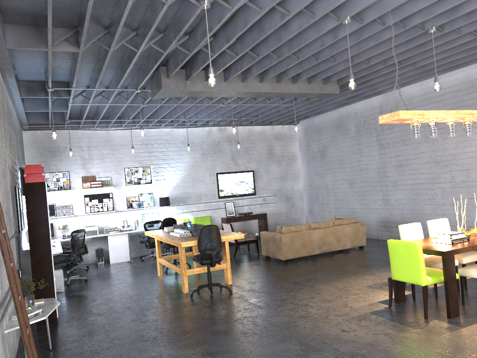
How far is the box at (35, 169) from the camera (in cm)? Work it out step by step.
Endpoints: (23, 169), (43, 168)
Actual size ~ 28.9 cm
Apparent size = sqrt((43 - 23)**2 + (169 - 168)**2) = 20 px
Focal length ~ 410 px
Distance from the camera = focal length * actual size / apparent size = 410 * 28.9 / 20 = 592.5 cm
